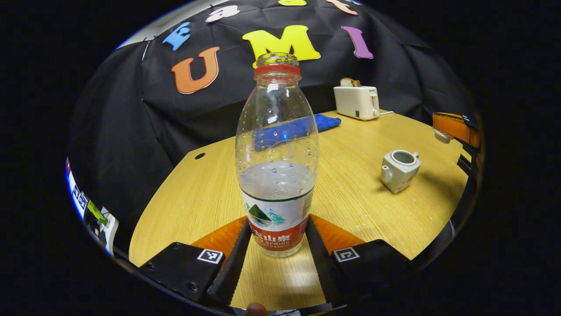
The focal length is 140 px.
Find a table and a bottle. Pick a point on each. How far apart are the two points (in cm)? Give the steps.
Table: pixel (363, 206), depth ≈ 18.0 cm
Bottle: pixel (277, 158), depth ≈ 8.6 cm
Difference in the image plane ≈ 15.6 cm
Depth difference = 18.0 - 8.6 = 9.4 cm
Total distance = sqrt(difference in the image plane^2 + depth difference^2) = sqrt(15.6^2 + 9.4^2) = 18.2 cm
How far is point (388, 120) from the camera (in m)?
0.459
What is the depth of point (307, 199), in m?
0.102
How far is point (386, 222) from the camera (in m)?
0.139
